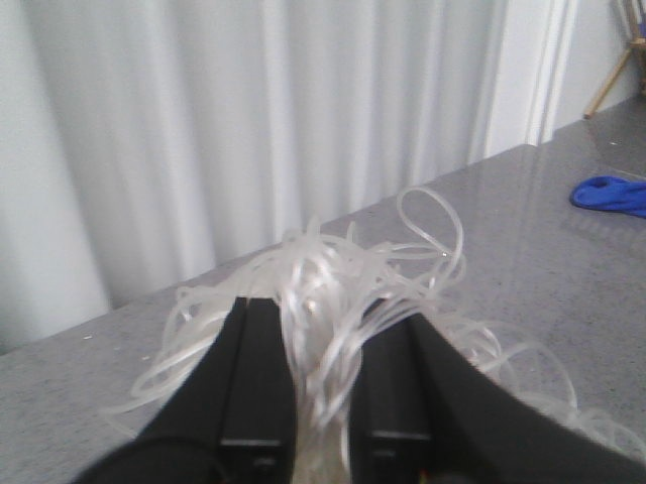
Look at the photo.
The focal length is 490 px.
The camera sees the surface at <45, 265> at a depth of 0.516 m.
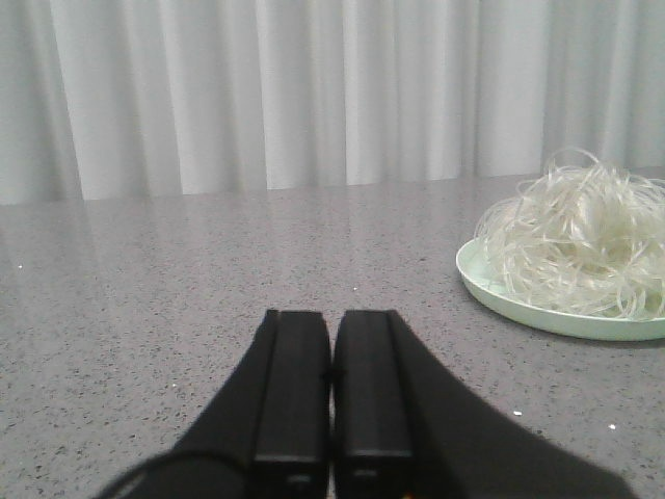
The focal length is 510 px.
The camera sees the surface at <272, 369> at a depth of 0.092 m.
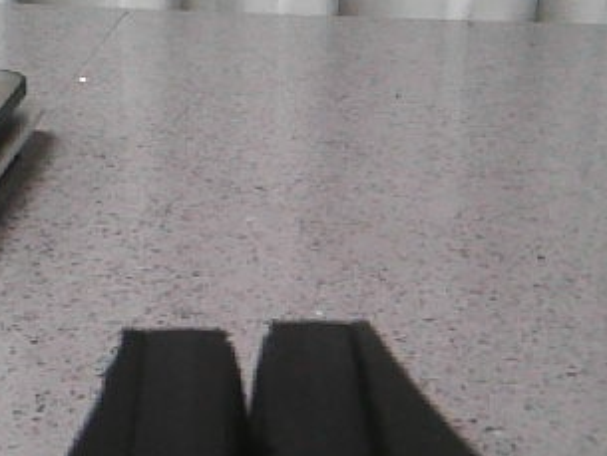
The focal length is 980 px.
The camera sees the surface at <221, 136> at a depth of 0.518 m.
